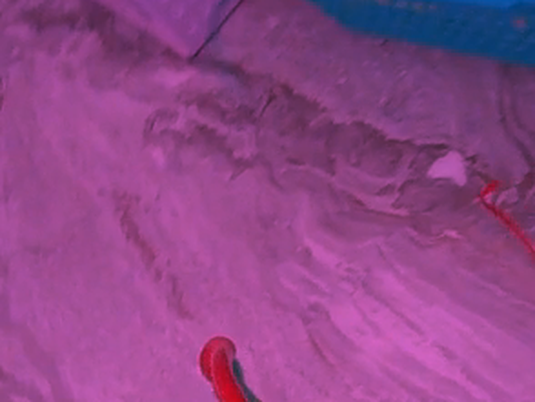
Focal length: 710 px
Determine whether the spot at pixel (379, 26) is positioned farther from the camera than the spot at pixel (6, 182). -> No
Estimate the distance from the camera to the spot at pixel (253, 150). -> 435 mm
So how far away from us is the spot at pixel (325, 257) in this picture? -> 374 mm
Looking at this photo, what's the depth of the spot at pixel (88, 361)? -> 424 mm
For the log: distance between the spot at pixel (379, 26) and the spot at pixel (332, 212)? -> 105 mm
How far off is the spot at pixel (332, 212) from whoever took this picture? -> 384 mm
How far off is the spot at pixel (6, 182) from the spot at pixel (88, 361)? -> 189 mm
